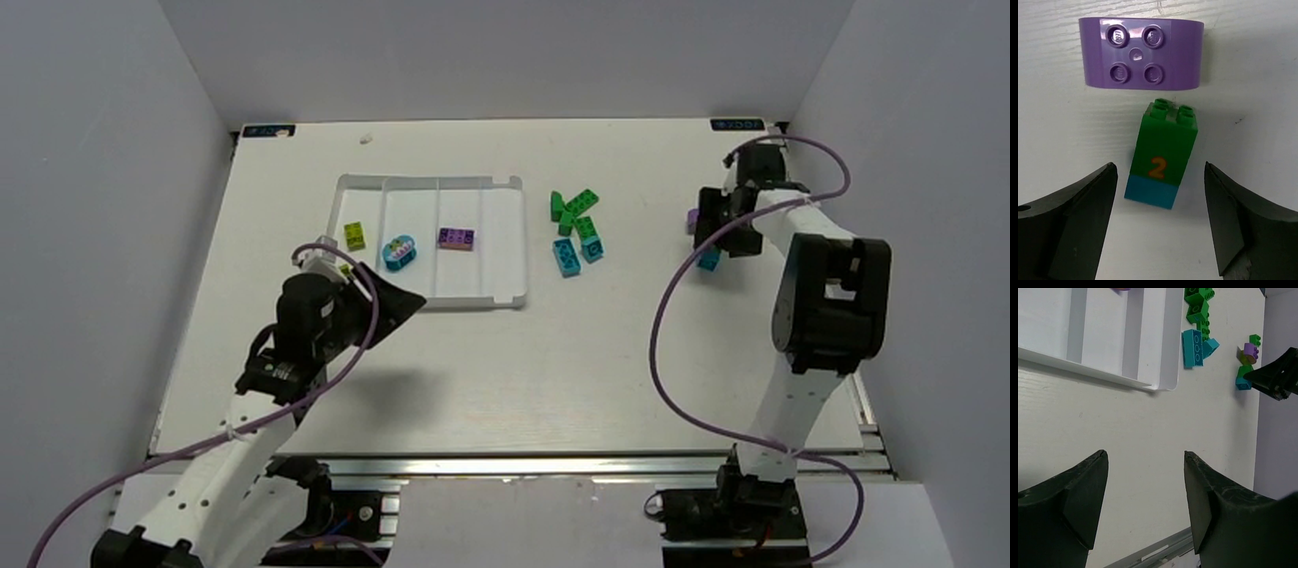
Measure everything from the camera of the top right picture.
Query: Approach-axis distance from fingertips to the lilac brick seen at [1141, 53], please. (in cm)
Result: About 1.8 cm.
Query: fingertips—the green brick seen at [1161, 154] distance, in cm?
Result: It's 1.7 cm.
